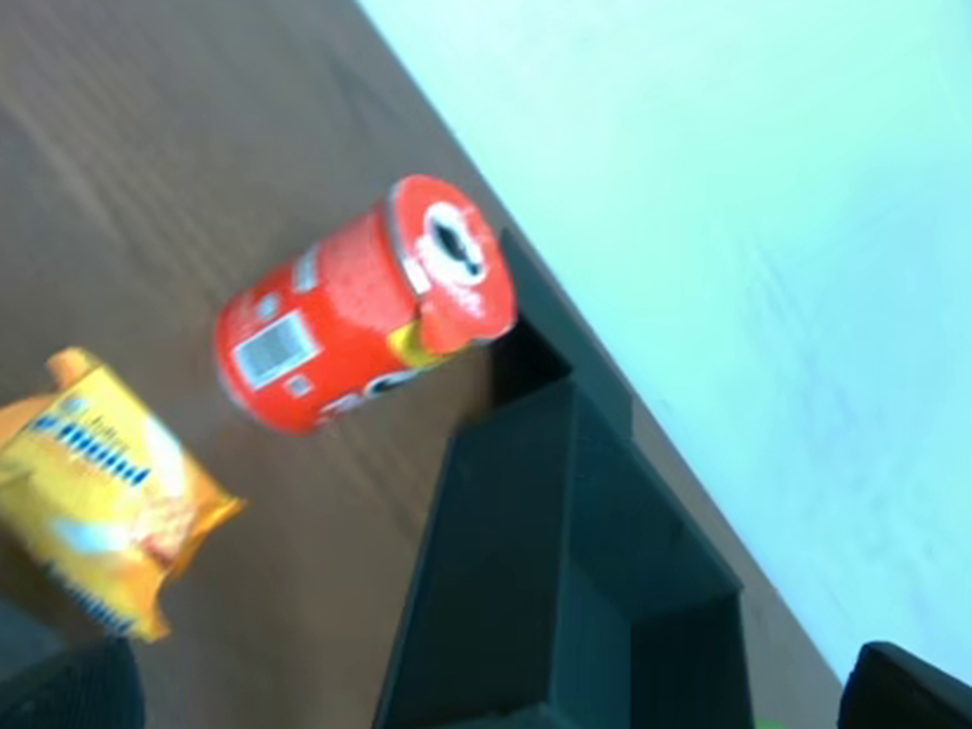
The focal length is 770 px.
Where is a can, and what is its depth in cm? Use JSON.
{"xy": [394, 295], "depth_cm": 26.2}
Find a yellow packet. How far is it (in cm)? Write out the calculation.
Pixel: (69, 464)
Opposite edges: (35, 556), (138, 401)
Span in pixels = sqrt((138 - 35)**2 + (556 - 401)**2) = 186 px
Actual span ~ 5.3 cm
Depth = focal length * actual span / span in pixels = 770 * 5.3 / 186 = 21.9 cm
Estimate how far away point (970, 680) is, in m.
0.94
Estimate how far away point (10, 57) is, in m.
0.27
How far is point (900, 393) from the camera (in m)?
0.71
